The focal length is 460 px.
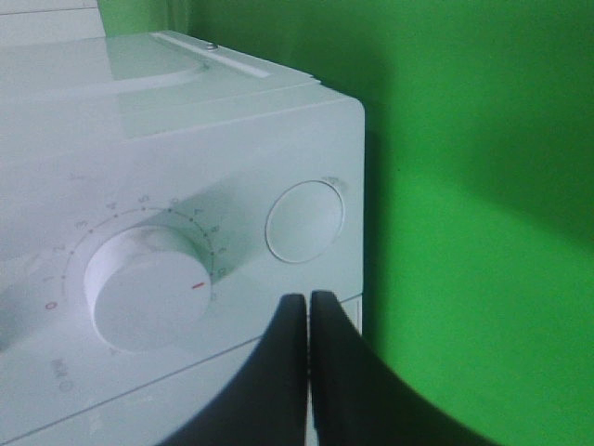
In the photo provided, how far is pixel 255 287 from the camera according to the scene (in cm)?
18.1

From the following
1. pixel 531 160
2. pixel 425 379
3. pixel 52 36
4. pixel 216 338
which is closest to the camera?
pixel 531 160

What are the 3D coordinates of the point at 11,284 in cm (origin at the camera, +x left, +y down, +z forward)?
(8.4, 2.3, 13.8)

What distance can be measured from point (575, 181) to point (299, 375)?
95mm

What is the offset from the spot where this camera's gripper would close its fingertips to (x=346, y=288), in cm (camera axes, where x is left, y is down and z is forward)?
(-2.2, 0.6, 8.6)

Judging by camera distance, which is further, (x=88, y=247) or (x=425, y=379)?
(x=425, y=379)

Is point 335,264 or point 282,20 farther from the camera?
point 282,20

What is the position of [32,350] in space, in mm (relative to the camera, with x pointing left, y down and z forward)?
(84, 46, 148)

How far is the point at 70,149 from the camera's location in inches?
5.27

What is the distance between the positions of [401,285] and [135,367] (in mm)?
117

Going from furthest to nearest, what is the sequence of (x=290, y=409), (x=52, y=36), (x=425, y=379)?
(x=52, y=36) → (x=425, y=379) → (x=290, y=409)

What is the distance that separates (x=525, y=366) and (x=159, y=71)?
0.199 metres

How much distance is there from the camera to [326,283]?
19.9 cm

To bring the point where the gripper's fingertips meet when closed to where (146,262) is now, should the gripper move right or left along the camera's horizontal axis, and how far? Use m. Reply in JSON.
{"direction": "left", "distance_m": 0.045}

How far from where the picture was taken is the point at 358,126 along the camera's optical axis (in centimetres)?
17.7

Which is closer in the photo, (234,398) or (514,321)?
(234,398)

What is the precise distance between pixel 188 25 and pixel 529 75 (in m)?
0.309

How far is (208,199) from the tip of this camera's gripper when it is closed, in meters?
0.058

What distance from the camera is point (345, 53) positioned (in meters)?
0.201

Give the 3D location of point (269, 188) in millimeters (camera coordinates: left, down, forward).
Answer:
(10, -6, 168)

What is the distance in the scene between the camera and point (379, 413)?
6.8cm

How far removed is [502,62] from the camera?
0.445 ft

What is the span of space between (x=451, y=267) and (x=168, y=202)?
0.355 ft

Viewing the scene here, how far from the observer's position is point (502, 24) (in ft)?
0.434

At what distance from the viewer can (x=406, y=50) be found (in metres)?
0.170

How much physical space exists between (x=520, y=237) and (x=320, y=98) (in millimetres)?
83

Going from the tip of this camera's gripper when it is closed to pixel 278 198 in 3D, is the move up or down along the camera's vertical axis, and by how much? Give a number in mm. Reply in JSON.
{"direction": "up", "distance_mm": 34}
